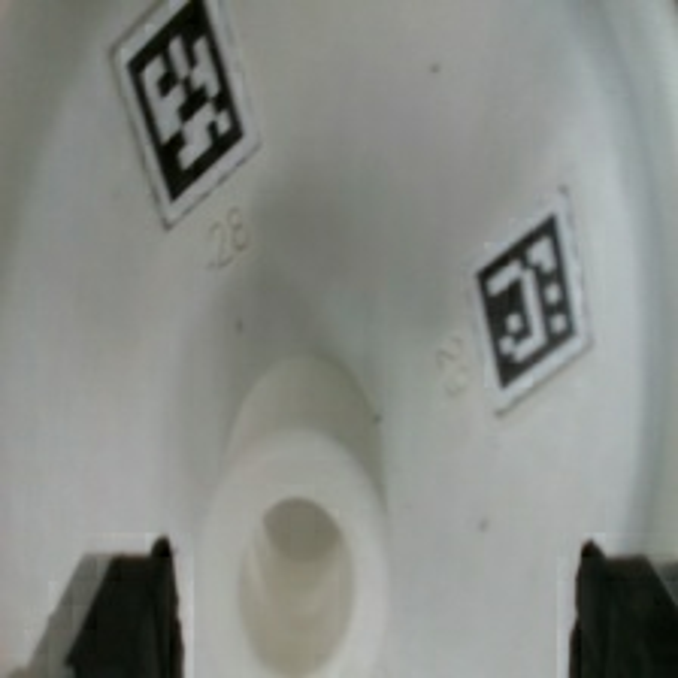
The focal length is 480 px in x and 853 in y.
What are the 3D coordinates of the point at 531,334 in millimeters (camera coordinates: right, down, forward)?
(48, 0, 122)

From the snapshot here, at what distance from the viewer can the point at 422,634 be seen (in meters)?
0.14

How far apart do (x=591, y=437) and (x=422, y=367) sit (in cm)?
4.7

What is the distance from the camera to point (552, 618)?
0.14 m

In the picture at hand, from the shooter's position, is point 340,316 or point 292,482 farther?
point 340,316

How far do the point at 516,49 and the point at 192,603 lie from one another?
0.12 m

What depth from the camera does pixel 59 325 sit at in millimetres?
120

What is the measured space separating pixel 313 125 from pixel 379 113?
0.02 metres

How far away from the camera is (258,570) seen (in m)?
0.13

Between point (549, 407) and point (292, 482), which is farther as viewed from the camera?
point (549, 407)

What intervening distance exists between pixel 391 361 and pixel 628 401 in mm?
62

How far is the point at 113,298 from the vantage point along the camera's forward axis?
0.12 m

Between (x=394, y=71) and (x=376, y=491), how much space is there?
5.4 cm

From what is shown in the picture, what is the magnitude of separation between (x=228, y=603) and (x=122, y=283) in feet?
0.17

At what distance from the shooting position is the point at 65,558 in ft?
0.43

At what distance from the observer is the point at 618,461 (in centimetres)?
12.8

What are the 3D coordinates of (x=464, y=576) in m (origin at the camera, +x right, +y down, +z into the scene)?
(0.034, 0.038, 0.134)

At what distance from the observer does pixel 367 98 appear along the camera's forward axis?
11.1 cm

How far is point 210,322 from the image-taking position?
0.12 metres

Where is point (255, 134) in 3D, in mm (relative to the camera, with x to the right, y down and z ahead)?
(-21, -26, 113)
